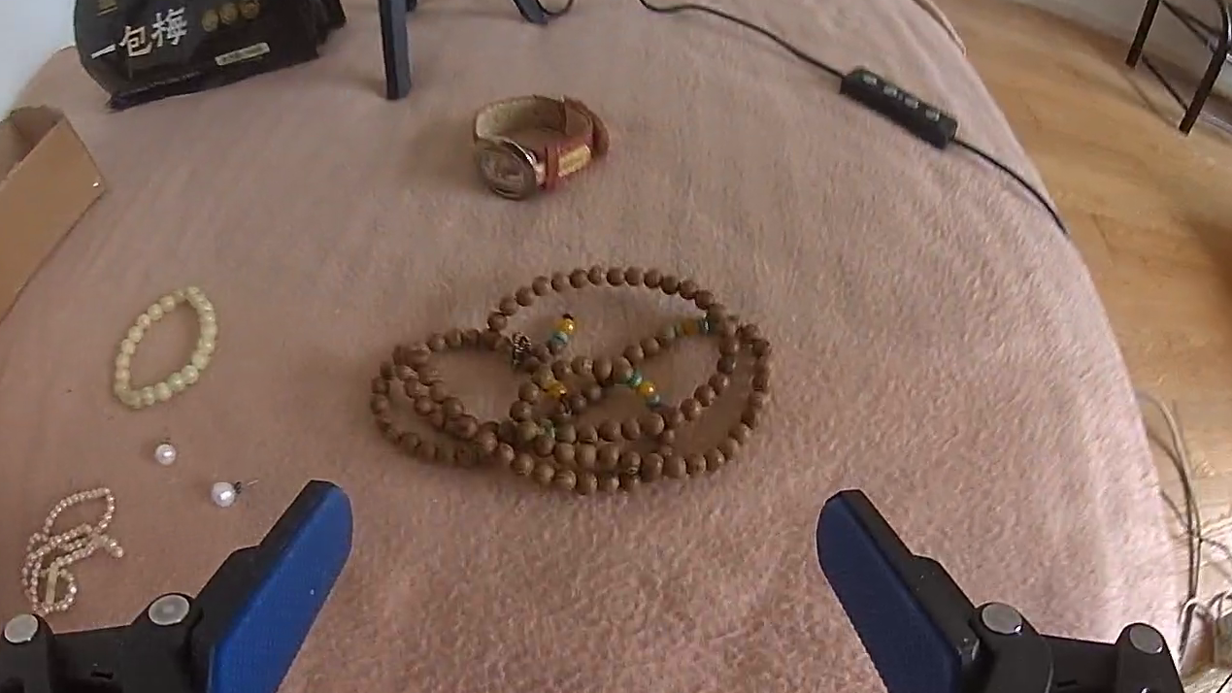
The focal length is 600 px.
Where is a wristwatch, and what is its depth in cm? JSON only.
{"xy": [516, 145], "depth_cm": 24.0}
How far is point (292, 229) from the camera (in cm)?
25.4
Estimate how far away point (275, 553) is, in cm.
8.1
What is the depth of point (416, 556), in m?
0.16
